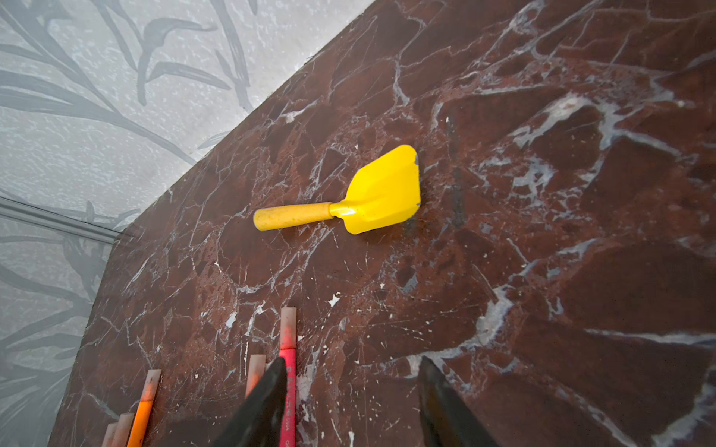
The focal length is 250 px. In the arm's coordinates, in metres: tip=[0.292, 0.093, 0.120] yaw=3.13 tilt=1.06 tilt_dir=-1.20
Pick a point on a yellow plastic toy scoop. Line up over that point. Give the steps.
Yellow plastic toy scoop: pixel (379, 193)
Going straight down, the gripper lands at: (435, 365)
Gap right in the image ≈ -0.027 m
Gap up in the image ≈ 0.139 m
Image right, in the arm's axes = (cos(yaw), sin(yaw)) = (cos(3.13), sin(3.13)) = (-1.000, 0.012)
Image up, in the arm's axes = (-sin(yaw), cos(yaw)) = (-0.012, -1.000)
Move = gap right × image right + gap up × image up = -0.027 × (-1.000, 0.012) + 0.139 × (-0.012, -1.000) = (0.025, -0.139) m
New position = tip + move = (0.292, 0.093) + (0.025, -0.139) = (0.317, -0.046) m
Distance to move = √(0.025² + (-0.139)²) = 0.141 m
Lined up already (within 0.02 m)? 0.141 ≥ 0.02, so no
